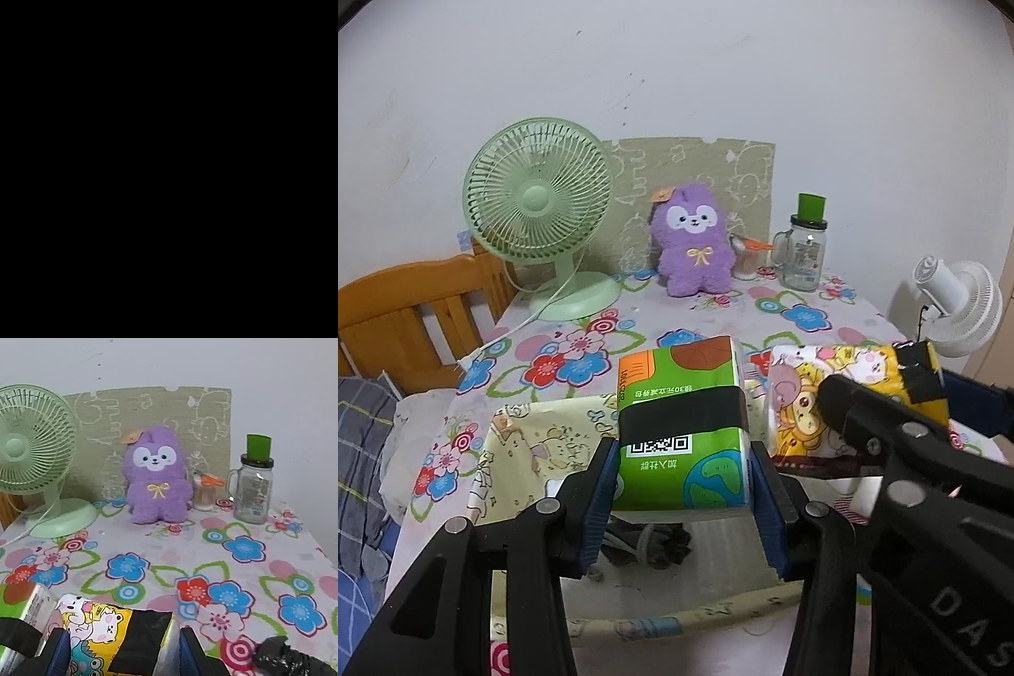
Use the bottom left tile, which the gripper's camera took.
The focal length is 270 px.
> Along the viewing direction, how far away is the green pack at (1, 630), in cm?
11 centimetres.
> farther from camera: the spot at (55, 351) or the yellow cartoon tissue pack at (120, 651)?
The spot at (55, 351).
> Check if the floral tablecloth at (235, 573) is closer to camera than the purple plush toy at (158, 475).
Yes.
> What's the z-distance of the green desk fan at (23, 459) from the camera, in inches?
17 inches.
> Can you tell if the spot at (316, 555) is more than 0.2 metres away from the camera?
Yes.
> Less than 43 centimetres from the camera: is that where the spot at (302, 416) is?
No.
